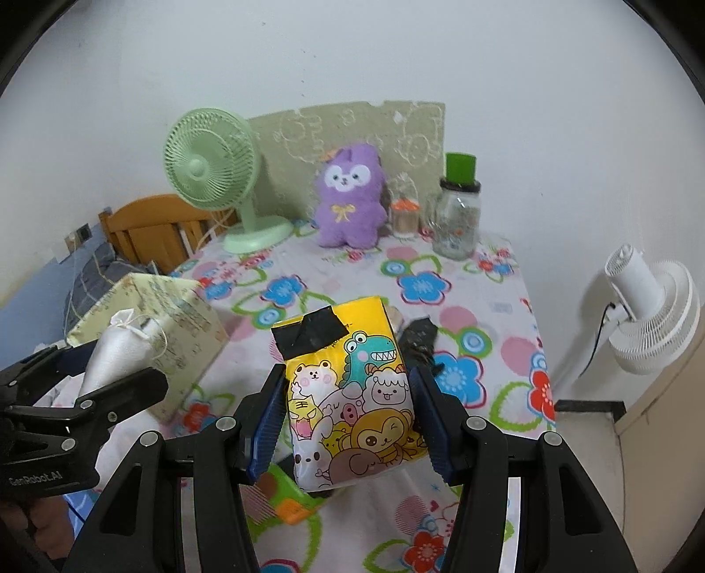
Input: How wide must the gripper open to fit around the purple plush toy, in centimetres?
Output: 12.4 centimeters.
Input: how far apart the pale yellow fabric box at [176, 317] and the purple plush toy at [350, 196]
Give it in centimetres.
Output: 36.2 centimeters.
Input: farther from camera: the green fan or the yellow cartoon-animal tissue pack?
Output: The green fan.
